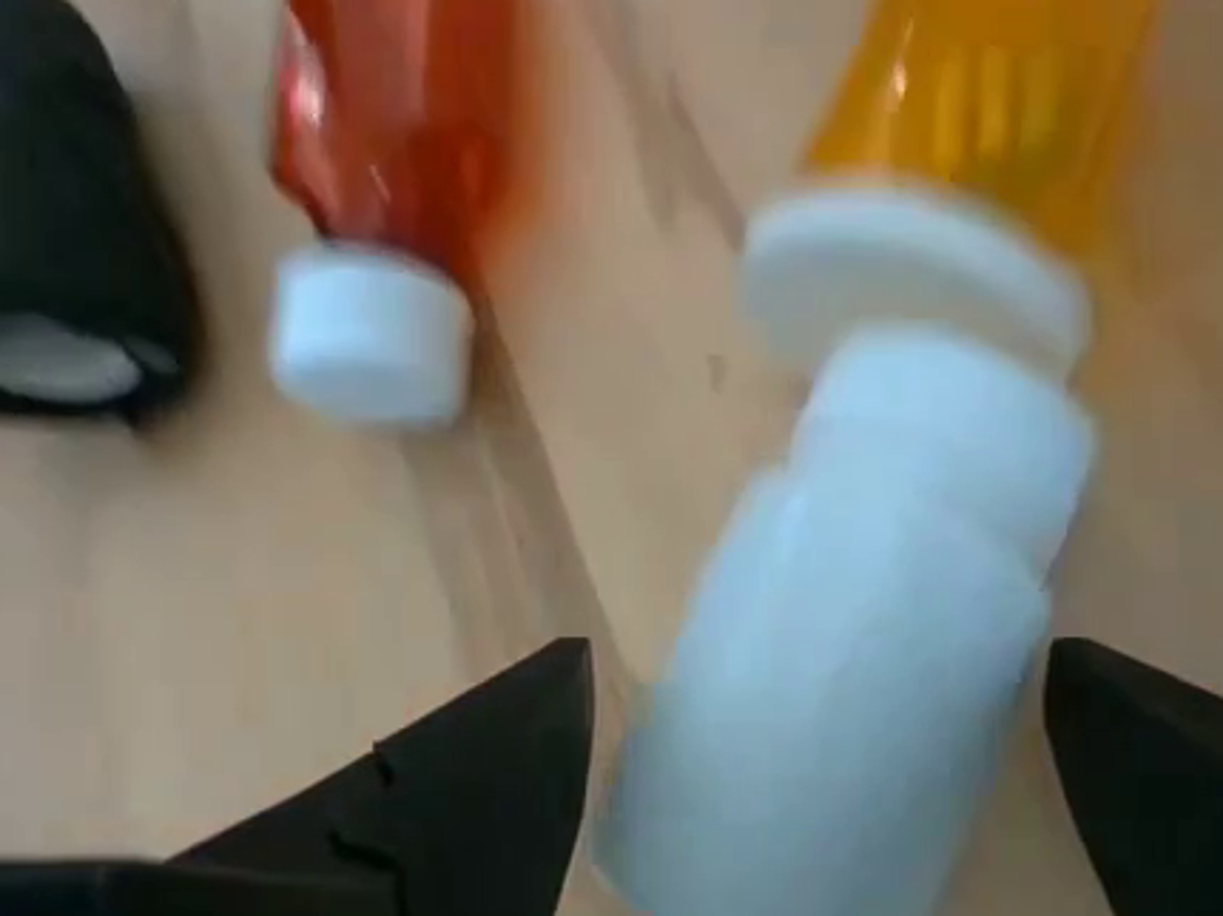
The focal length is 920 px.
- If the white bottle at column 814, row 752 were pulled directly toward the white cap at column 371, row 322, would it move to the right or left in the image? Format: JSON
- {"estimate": "left"}
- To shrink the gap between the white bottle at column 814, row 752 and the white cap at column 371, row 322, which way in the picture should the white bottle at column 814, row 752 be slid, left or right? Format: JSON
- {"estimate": "left"}
